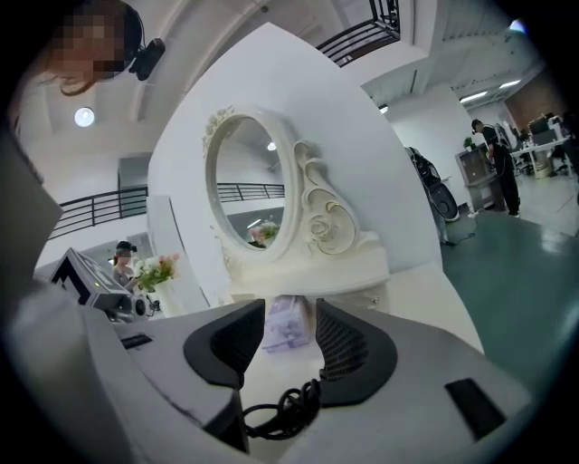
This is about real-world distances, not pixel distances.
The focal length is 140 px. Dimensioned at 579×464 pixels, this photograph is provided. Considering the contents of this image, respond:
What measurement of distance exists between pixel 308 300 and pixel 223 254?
537mm

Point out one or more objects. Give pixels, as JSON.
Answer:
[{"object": "cord", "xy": [281, 412]}]

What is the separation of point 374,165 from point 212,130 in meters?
0.664

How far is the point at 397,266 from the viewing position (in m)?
0.293

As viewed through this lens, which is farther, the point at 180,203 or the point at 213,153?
the point at 180,203

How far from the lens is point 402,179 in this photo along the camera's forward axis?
254mm

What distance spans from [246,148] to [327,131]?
32.3cm

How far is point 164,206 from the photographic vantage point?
1122 mm

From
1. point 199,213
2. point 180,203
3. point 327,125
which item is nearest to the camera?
point 327,125

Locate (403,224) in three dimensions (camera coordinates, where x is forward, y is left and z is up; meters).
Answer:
(0.272, -0.276, 0.016)

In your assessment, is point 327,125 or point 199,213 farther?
point 199,213

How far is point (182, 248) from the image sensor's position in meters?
1.163

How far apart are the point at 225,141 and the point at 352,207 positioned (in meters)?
0.606

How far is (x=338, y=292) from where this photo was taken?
218 mm

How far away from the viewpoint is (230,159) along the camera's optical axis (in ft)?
1.785

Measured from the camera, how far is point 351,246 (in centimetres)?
30.7

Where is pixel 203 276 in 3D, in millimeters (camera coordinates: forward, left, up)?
(1034, 745, -397)

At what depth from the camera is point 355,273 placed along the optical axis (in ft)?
0.771
